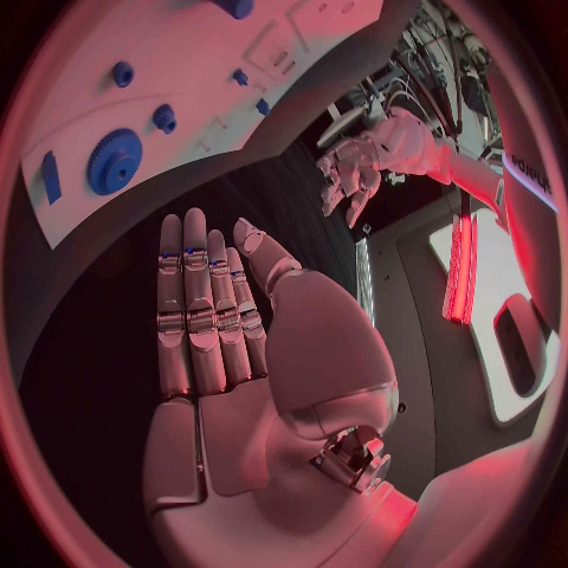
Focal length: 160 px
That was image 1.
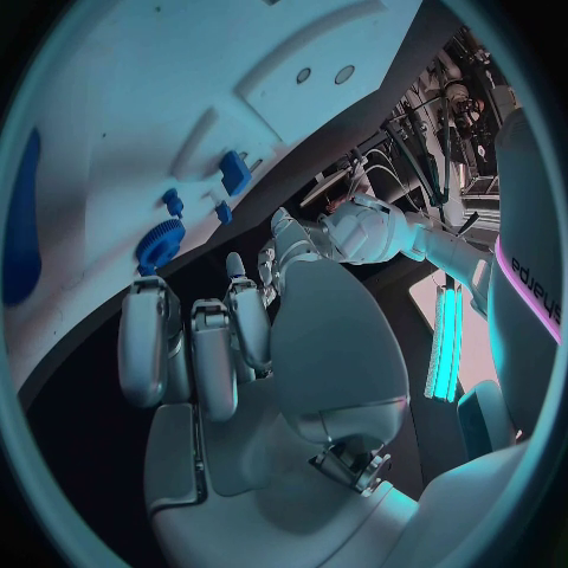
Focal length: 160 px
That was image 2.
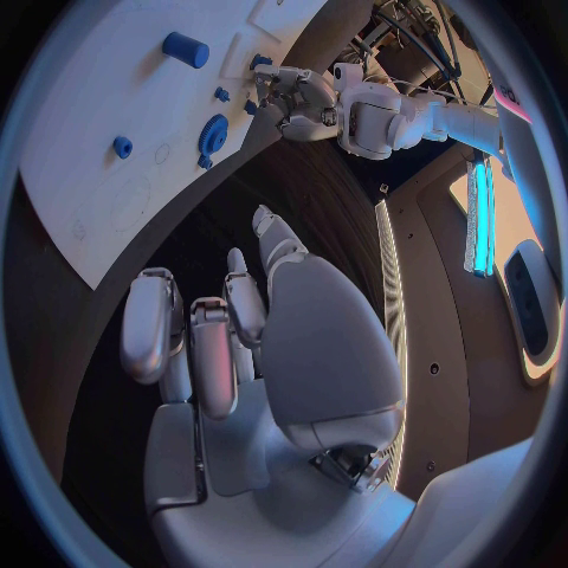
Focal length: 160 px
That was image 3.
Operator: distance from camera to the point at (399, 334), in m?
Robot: 1.15 m
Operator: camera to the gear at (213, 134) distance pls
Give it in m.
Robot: 0.19 m
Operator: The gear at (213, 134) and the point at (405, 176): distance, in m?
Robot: 3.49 m
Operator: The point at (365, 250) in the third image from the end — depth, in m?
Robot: 2.62 m
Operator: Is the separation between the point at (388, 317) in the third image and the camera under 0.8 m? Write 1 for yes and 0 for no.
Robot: 0
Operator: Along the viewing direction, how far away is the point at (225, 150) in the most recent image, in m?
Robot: 0.28 m
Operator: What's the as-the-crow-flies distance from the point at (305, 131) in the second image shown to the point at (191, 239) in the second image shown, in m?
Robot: 0.21 m
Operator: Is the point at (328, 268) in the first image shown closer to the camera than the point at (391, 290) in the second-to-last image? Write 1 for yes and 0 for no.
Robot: 1
